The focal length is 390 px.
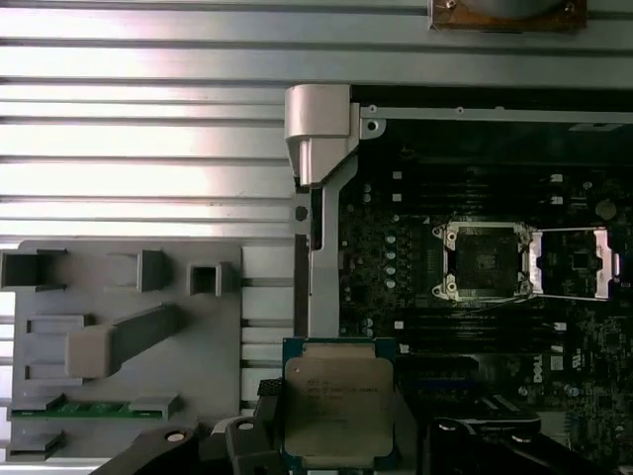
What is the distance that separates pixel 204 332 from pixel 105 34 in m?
0.318

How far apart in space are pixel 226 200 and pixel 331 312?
0.702ft

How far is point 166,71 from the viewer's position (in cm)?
39.4

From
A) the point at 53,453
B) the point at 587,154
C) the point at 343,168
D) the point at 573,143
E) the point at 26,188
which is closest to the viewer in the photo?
the point at 343,168

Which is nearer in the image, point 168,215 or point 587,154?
point 587,154

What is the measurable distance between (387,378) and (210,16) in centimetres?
39.8

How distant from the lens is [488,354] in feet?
1.197

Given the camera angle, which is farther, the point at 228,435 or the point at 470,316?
the point at 470,316

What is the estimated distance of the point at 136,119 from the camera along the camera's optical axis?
39.2 cm

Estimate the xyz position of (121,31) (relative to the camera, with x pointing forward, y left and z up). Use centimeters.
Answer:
(39.5, 19.7, 21.4)

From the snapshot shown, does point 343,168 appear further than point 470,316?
No

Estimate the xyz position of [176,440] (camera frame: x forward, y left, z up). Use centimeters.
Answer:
(10.1, 3.6, -5.2)

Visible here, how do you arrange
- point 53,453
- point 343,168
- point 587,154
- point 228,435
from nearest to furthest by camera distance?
point 228,435
point 343,168
point 587,154
point 53,453

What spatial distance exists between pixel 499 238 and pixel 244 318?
10.05 inches

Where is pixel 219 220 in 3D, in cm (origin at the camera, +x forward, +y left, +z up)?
(38.9, 9.4, 2.1)

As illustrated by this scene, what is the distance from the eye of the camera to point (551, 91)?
8.77 inches

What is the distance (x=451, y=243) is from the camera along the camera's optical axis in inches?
14.45

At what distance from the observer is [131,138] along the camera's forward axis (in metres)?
0.391

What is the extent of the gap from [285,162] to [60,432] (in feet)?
1.106

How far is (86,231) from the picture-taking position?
0.387 meters

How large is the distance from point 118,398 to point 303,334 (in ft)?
0.622

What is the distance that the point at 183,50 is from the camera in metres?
0.395

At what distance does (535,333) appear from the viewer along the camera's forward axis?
0.362 meters
